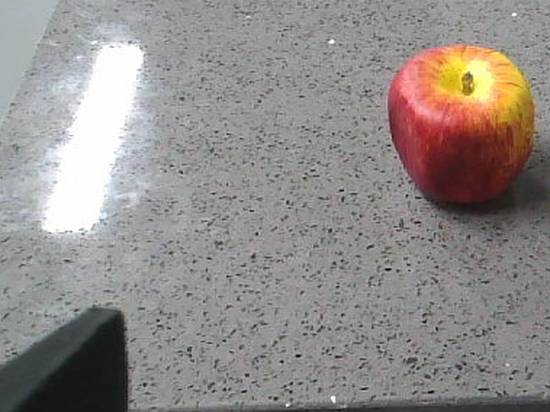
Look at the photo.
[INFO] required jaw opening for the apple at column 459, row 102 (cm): 6.8
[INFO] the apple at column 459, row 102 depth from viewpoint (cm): 31.9
